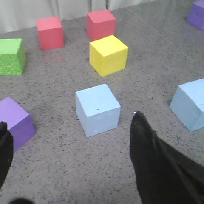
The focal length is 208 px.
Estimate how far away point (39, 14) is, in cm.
63.1
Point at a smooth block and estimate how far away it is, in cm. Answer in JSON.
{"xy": [97, 109], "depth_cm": 33.3}
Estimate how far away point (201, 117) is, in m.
0.336
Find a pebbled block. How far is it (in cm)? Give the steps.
Location: (194, 103)
Edges: (190, 82), (190, 131)
Size in the image = 131 − 82 = 49 px
Real size ≈ 8.4 cm
Distance = focal length × real size / size in the image = 208 × 8.4 / 49 = 35.7 cm
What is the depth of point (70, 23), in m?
0.647
